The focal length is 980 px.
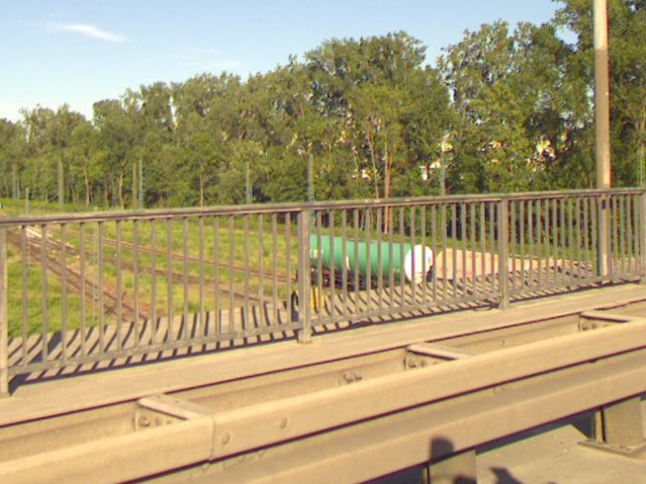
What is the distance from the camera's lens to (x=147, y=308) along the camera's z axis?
70315 mm

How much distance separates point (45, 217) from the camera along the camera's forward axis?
5551 mm

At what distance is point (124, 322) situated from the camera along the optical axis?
62.7 metres

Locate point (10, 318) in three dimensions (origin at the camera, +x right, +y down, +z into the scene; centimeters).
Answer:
(-1945, 469, 5973)

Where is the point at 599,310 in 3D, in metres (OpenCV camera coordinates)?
(2.29, 0.53, 8.83)

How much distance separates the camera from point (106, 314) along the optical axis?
213 feet

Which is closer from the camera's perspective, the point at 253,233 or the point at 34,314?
the point at 253,233

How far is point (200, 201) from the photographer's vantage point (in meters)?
6.39

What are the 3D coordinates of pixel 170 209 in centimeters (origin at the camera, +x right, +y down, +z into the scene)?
(-99, -20, 626)

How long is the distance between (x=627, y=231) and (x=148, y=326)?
180ft

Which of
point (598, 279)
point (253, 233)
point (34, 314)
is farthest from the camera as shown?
point (34, 314)

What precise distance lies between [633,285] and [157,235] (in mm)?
5787

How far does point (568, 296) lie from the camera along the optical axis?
959 cm

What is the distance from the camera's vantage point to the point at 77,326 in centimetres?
5776

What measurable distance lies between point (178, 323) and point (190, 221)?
2317 inches

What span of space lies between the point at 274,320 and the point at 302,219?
57.3m

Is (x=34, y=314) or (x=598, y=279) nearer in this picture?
(x=598, y=279)

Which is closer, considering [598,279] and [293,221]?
[293,221]

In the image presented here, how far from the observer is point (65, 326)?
5745 centimetres

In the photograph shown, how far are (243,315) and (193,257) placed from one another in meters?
60.3

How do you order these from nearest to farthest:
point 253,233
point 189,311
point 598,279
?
point 253,233 → point 598,279 → point 189,311

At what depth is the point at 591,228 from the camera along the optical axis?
9.98 metres

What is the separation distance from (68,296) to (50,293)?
4.80ft
